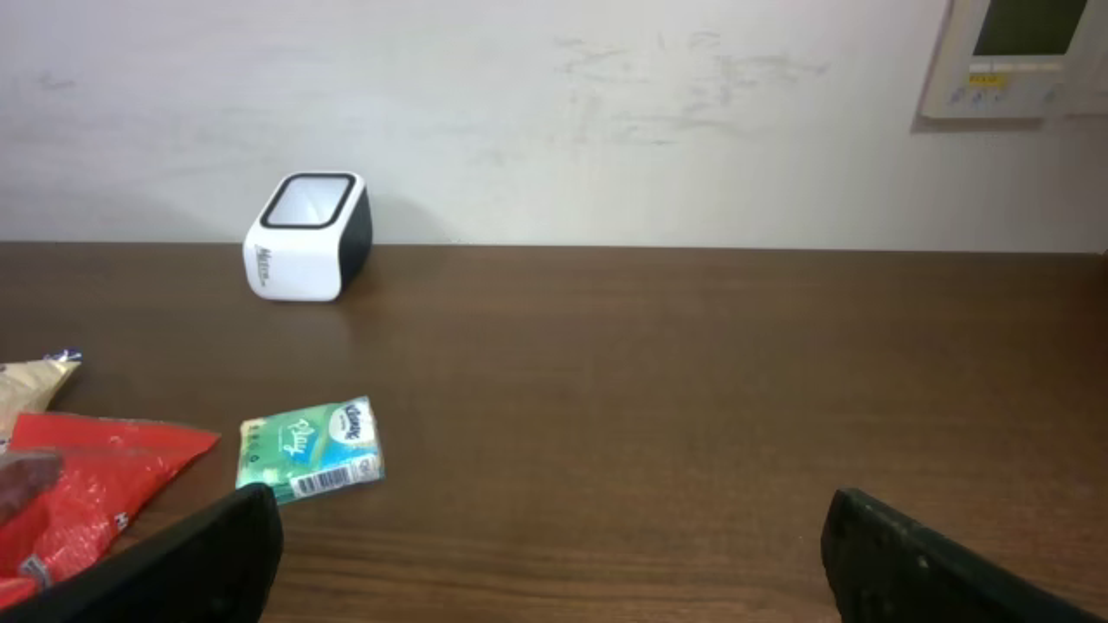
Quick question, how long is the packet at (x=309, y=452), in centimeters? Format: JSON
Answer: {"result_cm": 7.4}
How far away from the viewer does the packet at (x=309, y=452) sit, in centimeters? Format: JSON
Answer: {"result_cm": 31.2}
